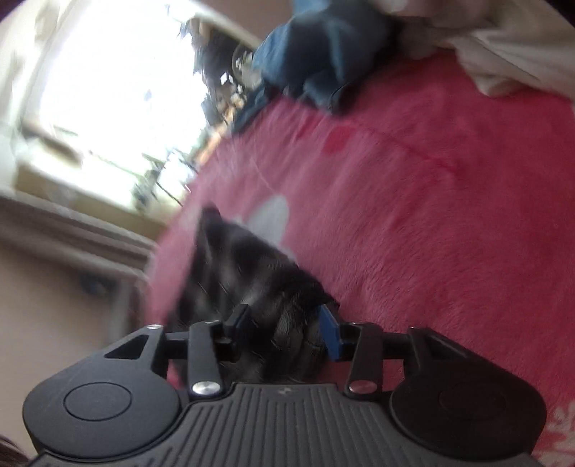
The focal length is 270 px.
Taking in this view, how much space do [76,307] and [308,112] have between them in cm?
158.3

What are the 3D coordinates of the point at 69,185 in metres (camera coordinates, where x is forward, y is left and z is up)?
(1.369, 1.559, 0.442)

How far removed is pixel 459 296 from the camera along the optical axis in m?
0.136

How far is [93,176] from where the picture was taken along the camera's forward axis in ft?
5.394

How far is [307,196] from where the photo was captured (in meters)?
0.286

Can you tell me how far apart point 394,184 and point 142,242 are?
5.438 ft

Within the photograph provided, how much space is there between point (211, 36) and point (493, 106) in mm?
1772

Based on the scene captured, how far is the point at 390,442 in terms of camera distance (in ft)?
0.127

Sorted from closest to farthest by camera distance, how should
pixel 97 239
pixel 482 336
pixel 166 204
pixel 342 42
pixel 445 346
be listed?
pixel 445 346, pixel 482 336, pixel 342 42, pixel 97 239, pixel 166 204

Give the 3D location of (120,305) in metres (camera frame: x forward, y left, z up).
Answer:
(0.596, 0.451, -0.152)

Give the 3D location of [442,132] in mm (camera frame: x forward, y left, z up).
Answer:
(174, -121, 92)

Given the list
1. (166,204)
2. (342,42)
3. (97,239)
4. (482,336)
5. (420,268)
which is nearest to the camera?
(482,336)

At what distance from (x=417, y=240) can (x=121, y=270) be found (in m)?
1.508

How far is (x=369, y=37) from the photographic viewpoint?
8.10 inches

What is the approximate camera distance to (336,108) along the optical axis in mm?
293

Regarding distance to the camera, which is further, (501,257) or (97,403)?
(501,257)

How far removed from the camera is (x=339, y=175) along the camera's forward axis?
0.831 ft

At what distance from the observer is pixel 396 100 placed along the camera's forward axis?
227mm

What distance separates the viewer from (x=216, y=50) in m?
1.349

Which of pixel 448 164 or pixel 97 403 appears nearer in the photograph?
pixel 97 403

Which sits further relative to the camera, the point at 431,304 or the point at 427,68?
the point at 427,68

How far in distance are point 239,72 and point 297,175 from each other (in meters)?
1.670

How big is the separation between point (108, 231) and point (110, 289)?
361mm
